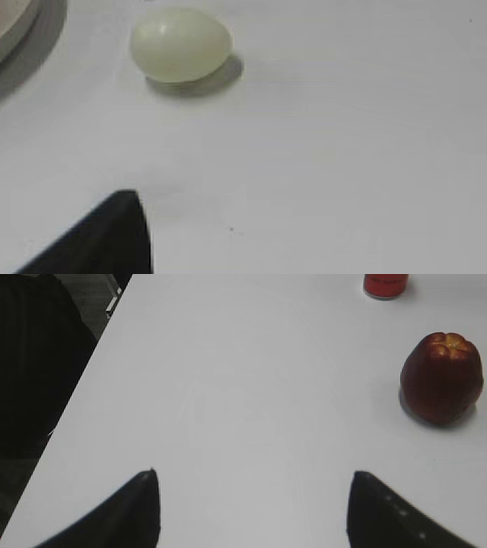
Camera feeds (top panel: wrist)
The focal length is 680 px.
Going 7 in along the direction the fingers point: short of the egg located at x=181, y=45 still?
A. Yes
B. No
A. Yes
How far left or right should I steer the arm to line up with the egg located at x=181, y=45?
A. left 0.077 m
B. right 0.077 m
A. left 0.077 m
